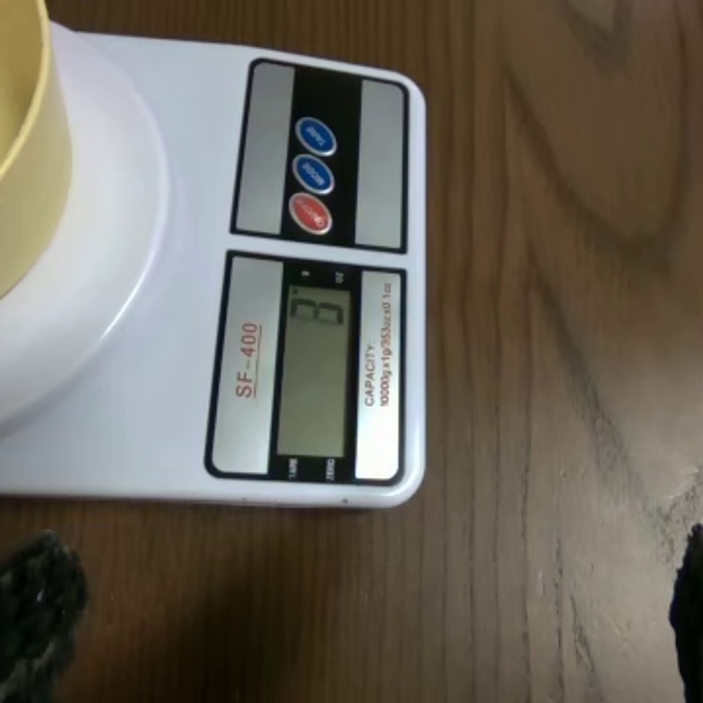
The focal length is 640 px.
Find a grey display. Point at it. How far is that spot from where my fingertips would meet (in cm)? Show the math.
Where the fingertips would meet: at (378, 576), depth ≈ 9.5 cm
Grey display: at (317, 305), depth ≈ 19.3 cm
Ahead = object depth − fingertip depth = 19.3 − 9.5 = 9.8 cm
Right of the fingertips ≈ -2.0 cm
Down from the fingertips ≈ -4.8 cm
Total distance = √(ahead² + right² + down²) = √(9.8² + (-2.0)² + (-4.8)²) = 11.1 cm
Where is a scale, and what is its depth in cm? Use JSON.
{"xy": [188, 368], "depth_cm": 17.9}
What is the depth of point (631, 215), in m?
0.237
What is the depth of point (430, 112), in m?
0.243
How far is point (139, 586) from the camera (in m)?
0.181
